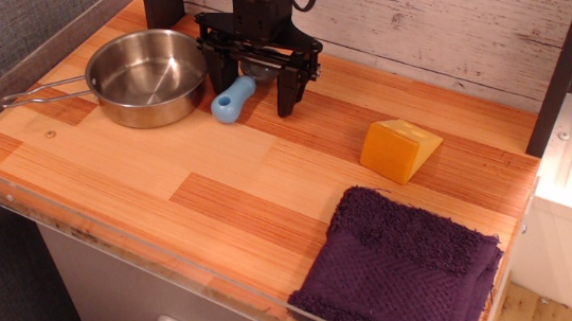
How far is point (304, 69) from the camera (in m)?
0.48
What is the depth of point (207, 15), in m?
0.49
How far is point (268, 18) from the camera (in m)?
0.46
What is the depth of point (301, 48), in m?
0.46
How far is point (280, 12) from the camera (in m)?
0.47
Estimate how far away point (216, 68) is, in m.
0.50
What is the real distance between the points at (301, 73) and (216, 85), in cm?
7.6
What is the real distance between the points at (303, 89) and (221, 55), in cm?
7.0
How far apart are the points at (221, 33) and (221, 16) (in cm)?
1.3
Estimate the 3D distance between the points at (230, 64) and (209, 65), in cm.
2.2
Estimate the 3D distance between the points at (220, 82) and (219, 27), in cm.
4.9
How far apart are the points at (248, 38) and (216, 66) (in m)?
0.04
